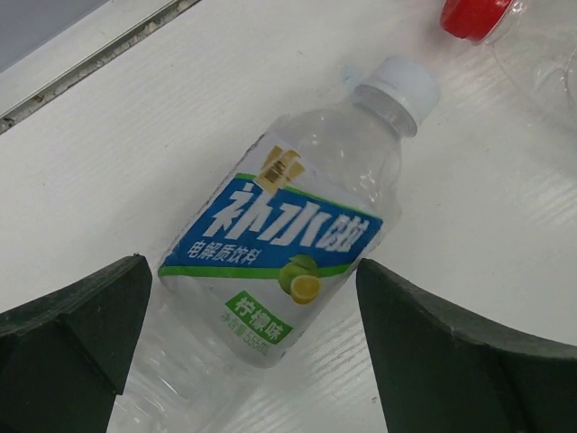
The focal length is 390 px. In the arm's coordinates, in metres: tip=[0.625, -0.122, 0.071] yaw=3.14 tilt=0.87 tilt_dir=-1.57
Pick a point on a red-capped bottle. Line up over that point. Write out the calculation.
Red-capped bottle: pixel (572, 63)
Spot straight below the gripper: (251, 264)
Offset right in the image ~ 0.167 m
Offset up in the image ~ 0.099 m
Image right, in the arm's axes = (cos(yaw), sin(yaw)) = (cos(3.14), sin(3.14)) = (-1.000, 0.002)
Image up, in the arm's axes = (-sin(yaw), cos(yaw)) = (-0.002, -1.000)
Move = offset right * image right + offset up * image up = 0.167 * (-1.000, 0.002) + 0.099 * (-0.002, -1.000) = (-0.167, -0.099) m
Goal = tip + move = (0.625, -0.122) + (-0.167, -0.099) = (0.458, -0.221) m
Length of the move = sqrt((-0.167)**2 + (-0.099)**2) = 0.194 m
Lined up already (within 0.02 m)? 0.194 >= 0.02, so no
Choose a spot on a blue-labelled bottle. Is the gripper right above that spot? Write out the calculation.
Blue-labelled bottle: pixel (286, 239)
Spot straight below the gripper: (251, 264)
Offset right in the image ~ 0.013 m
Offset up in the image ~ 0.009 m
Image right, in the arm's axes = (cos(yaw), sin(yaw)) = (cos(3.14), sin(3.14)) = (-1.000, 0.002)
Image up, in the arm's axes = (-sin(yaw), cos(yaw)) = (-0.002, -1.000)
Move = offset right * image right + offset up * image up = 0.013 * (-1.000, 0.002) + 0.009 * (-0.002, -1.000) = (-0.013, -0.009) m
Goal = tip + move = (0.625, -0.122) + (-0.013, -0.009) = (0.612, -0.131) m
Length of the move = sqrt((-0.013)**2 + (-0.009)**2) = 0.016 m
Lined up (within 0.02 m)? 0.016 < 0.02, so yes
